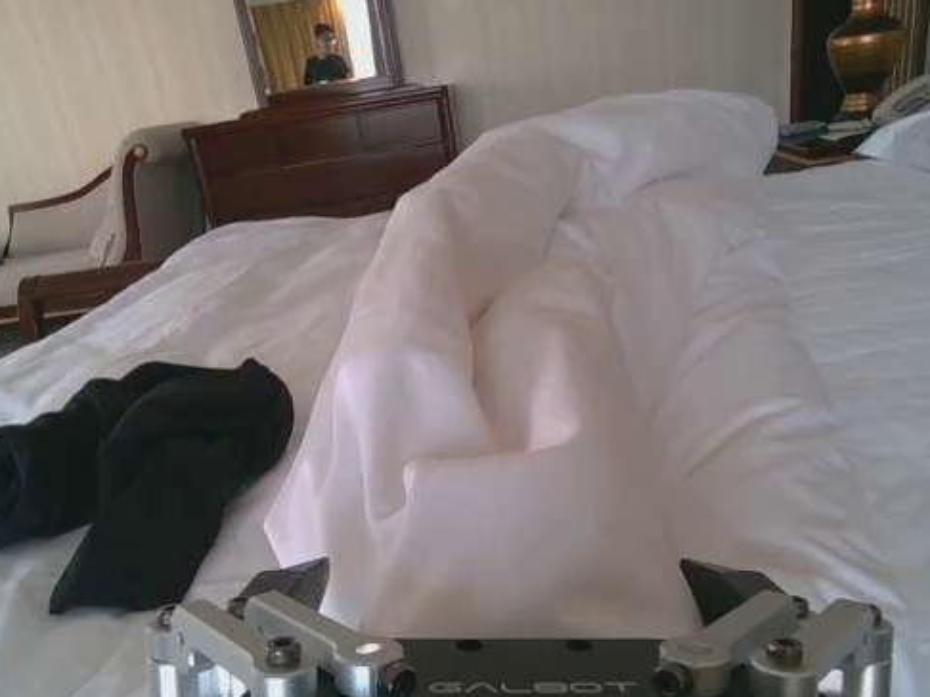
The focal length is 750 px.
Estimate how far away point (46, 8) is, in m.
3.455
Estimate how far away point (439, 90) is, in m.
3.103
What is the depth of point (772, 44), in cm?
338.7
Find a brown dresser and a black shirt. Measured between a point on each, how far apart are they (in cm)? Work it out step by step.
Brown dresser: pixel (335, 156), depth ≈ 320.4 cm
Black shirt: pixel (328, 69), depth ≈ 349.1 cm
Gap in the image plane ≈ 50.9 cm
Depth gap = 349.1 - 320.4 = 28.7 cm
Straight-line distance = √(gap in the image plane² + depth gap²) = √(50.9² + 28.7²) = 58.4 cm
